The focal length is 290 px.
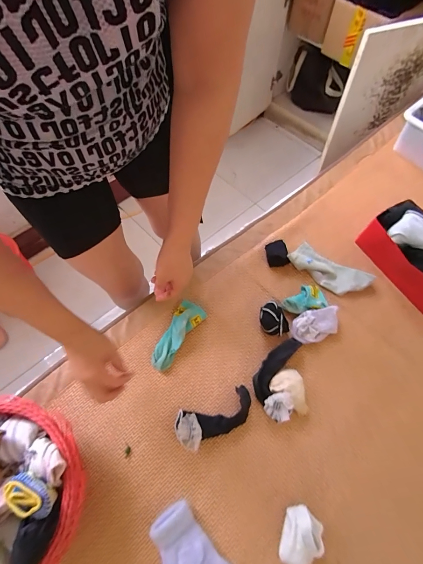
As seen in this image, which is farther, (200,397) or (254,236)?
(254,236)

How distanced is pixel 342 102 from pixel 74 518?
1.386 metres

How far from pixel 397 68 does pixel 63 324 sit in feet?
4.256

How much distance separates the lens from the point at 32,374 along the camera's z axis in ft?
3.452

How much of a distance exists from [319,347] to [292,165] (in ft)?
4.252

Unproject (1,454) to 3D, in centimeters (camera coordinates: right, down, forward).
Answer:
(-32.1, 26.4, 42.4)

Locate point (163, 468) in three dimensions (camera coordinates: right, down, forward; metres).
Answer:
(-0.087, 0.340, 0.513)

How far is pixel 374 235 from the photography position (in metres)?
0.727

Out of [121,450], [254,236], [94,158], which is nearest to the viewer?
[94,158]

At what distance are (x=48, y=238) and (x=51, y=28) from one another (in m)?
0.414

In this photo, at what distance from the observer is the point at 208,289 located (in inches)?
27.57

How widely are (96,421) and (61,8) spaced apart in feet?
1.884

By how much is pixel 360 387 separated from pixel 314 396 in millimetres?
103

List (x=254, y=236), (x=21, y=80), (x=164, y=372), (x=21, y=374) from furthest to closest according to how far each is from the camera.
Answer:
(x=21, y=374)
(x=254, y=236)
(x=164, y=372)
(x=21, y=80)

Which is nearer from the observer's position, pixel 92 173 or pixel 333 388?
pixel 92 173

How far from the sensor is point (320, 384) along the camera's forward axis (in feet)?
1.967

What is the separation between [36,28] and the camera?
7.80 inches

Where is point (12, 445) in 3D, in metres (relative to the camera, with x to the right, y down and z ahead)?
(-0.310, 0.256, 0.434)

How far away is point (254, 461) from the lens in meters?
0.534

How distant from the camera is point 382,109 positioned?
3.781 ft

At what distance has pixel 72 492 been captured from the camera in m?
0.409

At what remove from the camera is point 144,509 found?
0.478 meters

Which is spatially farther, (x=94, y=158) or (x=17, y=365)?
(x=17, y=365)
